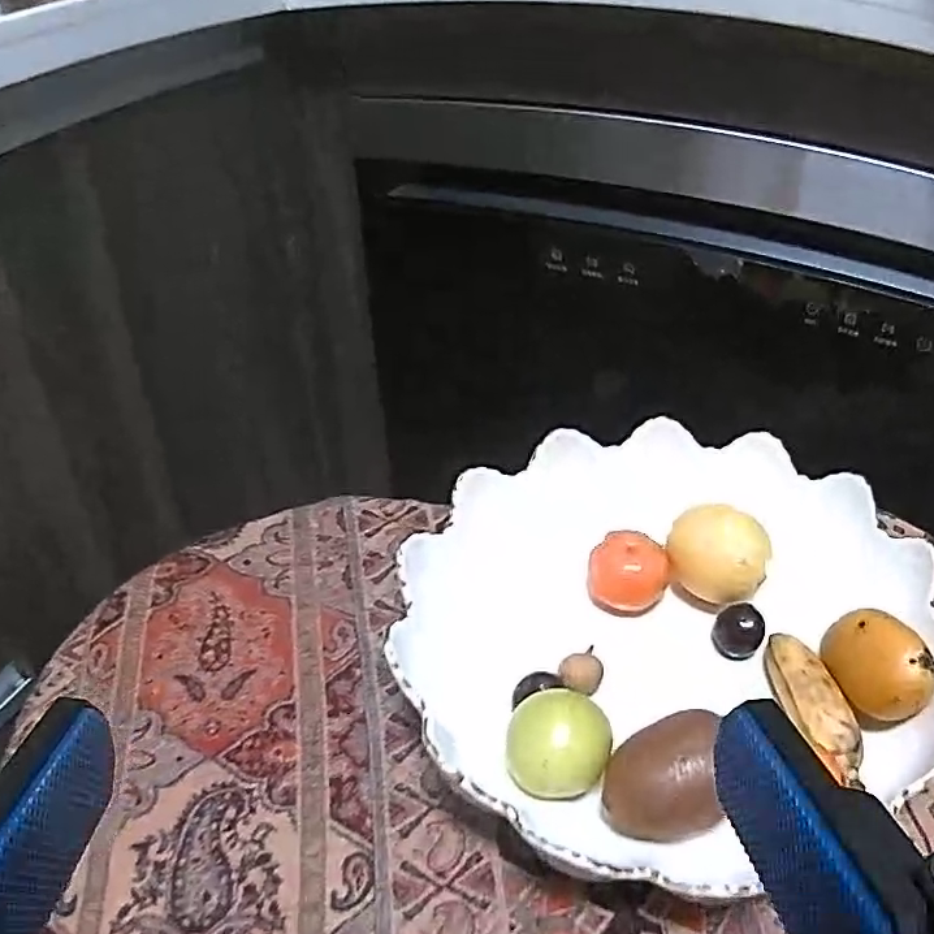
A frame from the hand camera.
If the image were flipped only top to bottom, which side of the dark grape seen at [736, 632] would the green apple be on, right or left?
left

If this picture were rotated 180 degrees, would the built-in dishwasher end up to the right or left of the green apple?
left

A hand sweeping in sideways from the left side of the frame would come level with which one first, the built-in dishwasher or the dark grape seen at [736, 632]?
the dark grape

